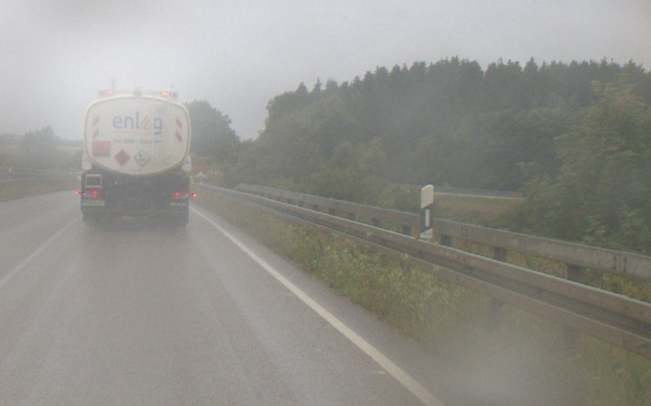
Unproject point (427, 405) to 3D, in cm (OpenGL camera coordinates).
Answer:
(62, -120, -790)

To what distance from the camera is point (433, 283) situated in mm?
12517

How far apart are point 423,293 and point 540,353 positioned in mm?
4116

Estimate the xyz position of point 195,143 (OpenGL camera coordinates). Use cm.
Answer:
(-284, 124, -2720)

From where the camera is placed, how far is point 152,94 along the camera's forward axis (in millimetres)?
26956

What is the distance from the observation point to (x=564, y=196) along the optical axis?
2308 cm

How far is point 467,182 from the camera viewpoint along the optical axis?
13.5 meters

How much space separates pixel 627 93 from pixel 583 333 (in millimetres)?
13912

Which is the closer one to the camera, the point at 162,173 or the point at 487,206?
the point at 487,206

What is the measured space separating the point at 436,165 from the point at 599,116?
10.5 m

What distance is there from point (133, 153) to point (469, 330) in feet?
59.4

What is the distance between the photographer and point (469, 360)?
31.1 feet

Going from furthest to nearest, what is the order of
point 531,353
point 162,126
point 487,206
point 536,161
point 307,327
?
1. point 162,126
2. point 536,161
3. point 487,206
4. point 307,327
5. point 531,353

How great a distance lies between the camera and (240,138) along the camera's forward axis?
2731 cm

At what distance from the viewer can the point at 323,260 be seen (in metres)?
17.6

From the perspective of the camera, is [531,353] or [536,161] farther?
[536,161]

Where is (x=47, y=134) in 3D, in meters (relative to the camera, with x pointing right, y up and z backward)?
(-6.05, 1.42, -26.71)

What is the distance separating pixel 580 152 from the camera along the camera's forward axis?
932 inches

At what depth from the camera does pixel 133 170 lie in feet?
88.6

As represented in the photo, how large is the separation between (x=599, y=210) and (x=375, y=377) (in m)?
15.1

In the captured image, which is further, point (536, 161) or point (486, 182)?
point (536, 161)

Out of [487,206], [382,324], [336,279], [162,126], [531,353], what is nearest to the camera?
[531,353]

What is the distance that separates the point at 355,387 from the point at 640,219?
14.1 m
